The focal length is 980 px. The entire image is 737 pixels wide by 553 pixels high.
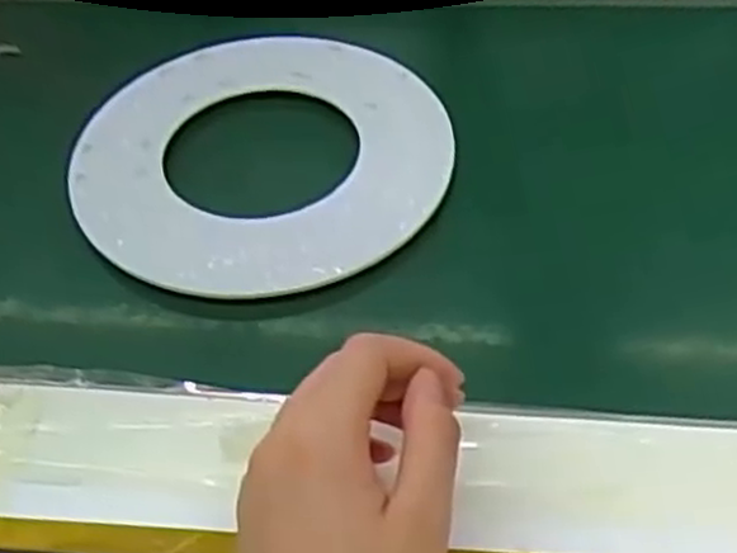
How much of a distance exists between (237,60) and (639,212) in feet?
0.817

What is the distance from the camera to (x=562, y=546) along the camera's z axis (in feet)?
1.151

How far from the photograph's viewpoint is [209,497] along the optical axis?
0.370m

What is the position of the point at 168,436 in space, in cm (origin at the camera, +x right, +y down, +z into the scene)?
(-8.0, 6.4, 38.9)

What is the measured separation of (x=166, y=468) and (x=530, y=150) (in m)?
0.298

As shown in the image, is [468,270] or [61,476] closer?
[61,476]

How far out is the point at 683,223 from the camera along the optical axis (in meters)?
0.578

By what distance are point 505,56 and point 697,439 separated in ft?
0.887

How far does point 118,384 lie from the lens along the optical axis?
1.314 feet

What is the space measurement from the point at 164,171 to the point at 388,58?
0.142 m

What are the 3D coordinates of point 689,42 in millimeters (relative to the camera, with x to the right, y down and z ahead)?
(183, -134, 564)

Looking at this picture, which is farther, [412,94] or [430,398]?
[412,94]

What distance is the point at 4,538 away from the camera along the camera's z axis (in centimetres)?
36.4

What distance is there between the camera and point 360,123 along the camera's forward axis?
1.685ft

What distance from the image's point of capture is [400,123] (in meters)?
0.512

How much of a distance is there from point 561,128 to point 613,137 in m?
0.031

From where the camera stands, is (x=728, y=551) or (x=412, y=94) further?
(x=412, y=94)

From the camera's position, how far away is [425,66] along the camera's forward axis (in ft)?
1.821

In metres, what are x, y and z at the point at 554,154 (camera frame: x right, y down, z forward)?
(0.109, -0.071, 0.573)

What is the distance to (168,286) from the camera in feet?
1.473

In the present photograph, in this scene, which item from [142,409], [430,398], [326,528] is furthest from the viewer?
[142,409]

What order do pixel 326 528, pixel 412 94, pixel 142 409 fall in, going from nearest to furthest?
pixel 326 528
pixel 142 409
pixel 412 94

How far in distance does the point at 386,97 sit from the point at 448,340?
5.61 inches
